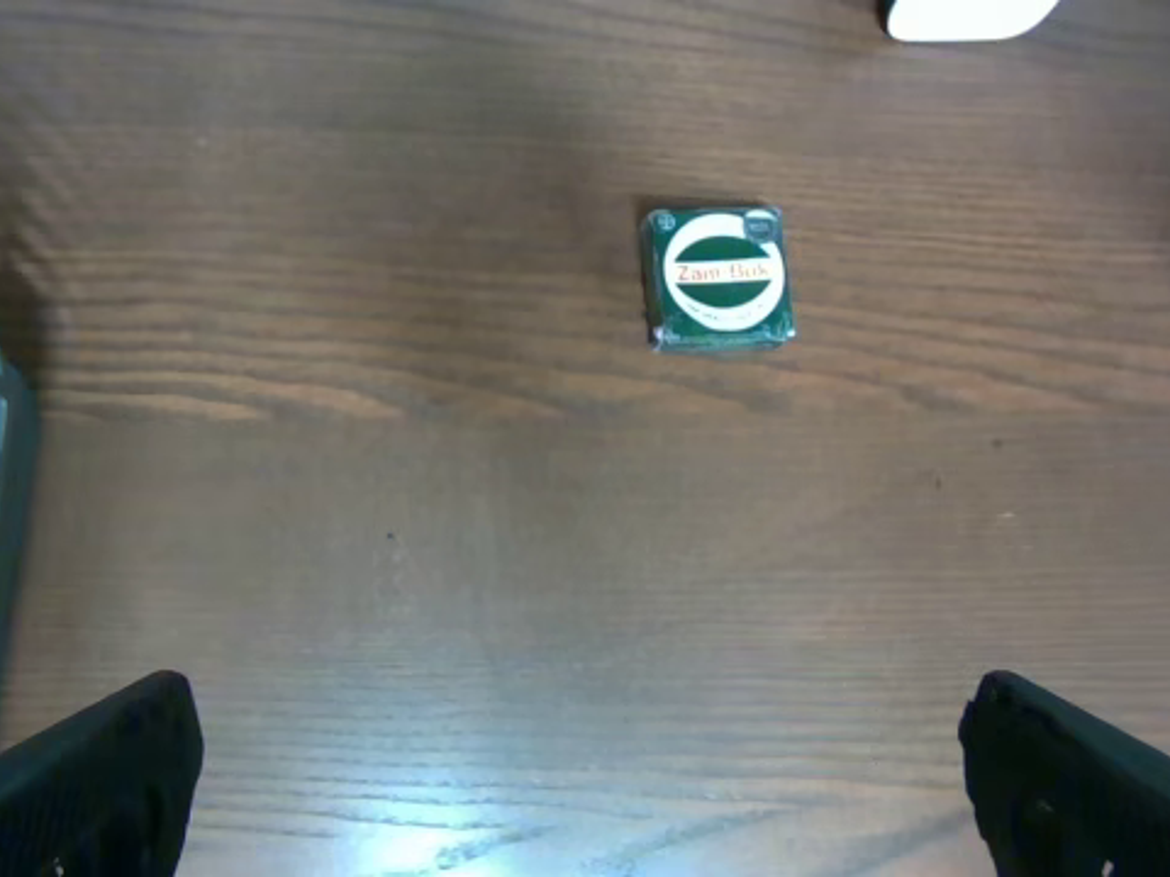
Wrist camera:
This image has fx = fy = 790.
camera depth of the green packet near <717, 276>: 14.3 in
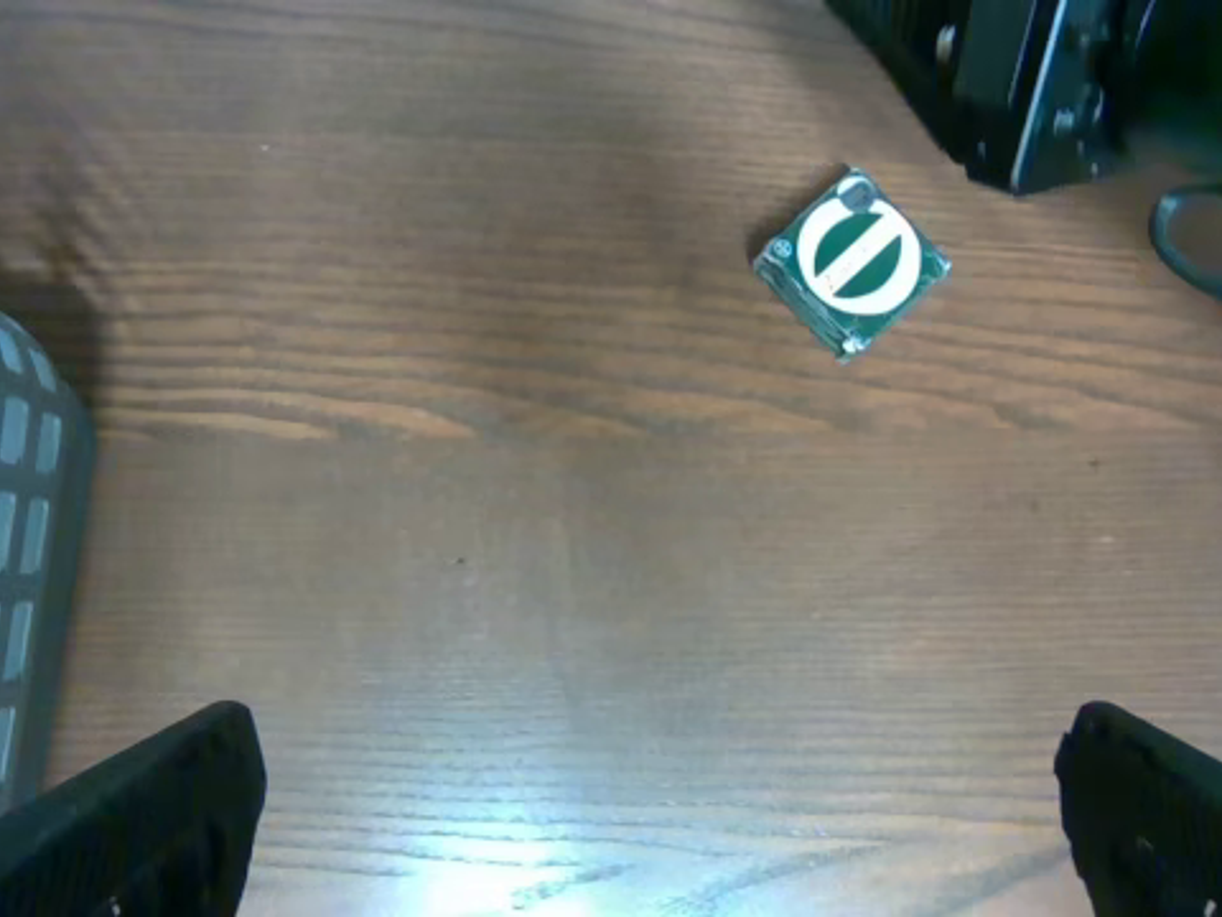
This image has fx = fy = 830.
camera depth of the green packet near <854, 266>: 14.5 in
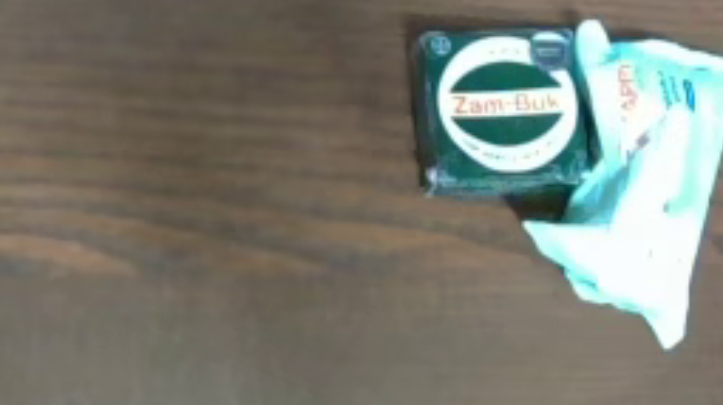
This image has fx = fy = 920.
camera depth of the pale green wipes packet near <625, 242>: 13.6 in
